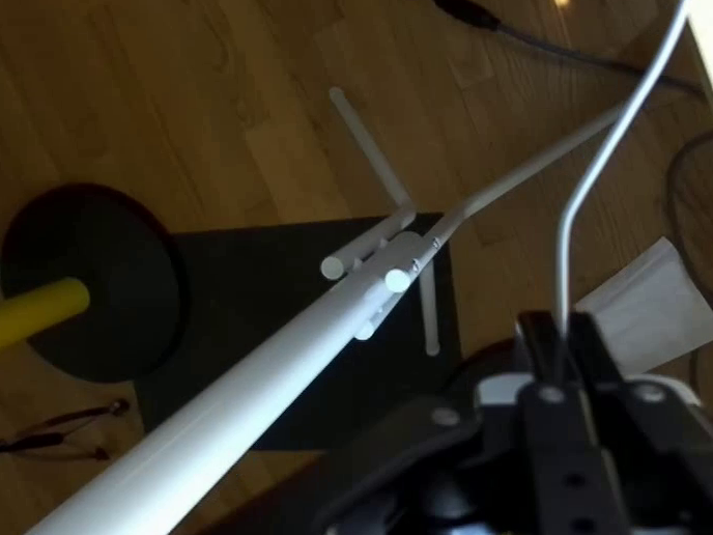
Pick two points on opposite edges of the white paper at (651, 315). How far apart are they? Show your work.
True size ≈ 15.8 cm
Edge pixels: (620, 270), (679, 355)
Apparent size = √((679 − 620)² + (355 − 270)²) = 103 px
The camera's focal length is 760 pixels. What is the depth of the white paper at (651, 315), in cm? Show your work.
Depth = focal length × true size / apparent size = 760 × 15.8 / 103 = 116.6 cm
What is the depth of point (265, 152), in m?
1.169
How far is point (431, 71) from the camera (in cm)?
107.6
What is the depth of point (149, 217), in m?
1.240
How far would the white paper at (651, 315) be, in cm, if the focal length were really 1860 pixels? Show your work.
Depth = focal length × true size / apparent size = 1860 × 15.8 / 103 = 285.3 cm
